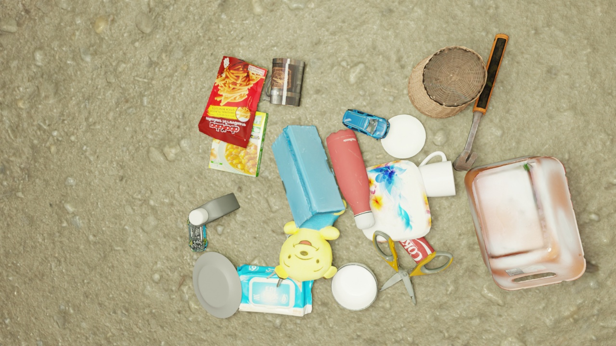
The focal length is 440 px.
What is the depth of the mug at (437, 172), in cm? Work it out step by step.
Edge pixels: (437, 151), (437, 197)
Real size across the view ≈ 10.7 cm
Size in the image = 197 − 151 = 46 px
Depth = focal length × real size / size in the image = 440 × 10.7 / 46 = 102.3 cm
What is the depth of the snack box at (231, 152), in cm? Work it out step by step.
Edge pixels: (258, 111), (248, 175)
Real size across the view ≈ 17.0 cm
Size in the image = √((258 − 248)² + (175 − 111)²) = 65 px
Depth = focal length × real size / size in the image = 440 × 17.0 / 65 = 115.1 cm
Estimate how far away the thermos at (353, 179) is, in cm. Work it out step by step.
Edge pixels: (339, 130), (367, 228)
Real size across the view ≈ 24.2 cm
Size in the image = √((367 − 339)² + (228 − 130)²) = 102 px
Depth = focal length × real size / size in the image = 440 × 24.2 / 102 = 104.4 cm
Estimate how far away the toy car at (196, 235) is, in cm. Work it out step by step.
Edge pixels: (188, 219), (203, 250)
Real size across the view ≈ 9.4 cm
Size in the image = √((203 − 188)² + (250 − 219)²) = 34 px
Depth = focal length × real size / size in the image = 440 × 9.4 / 34 = 121.6 cm
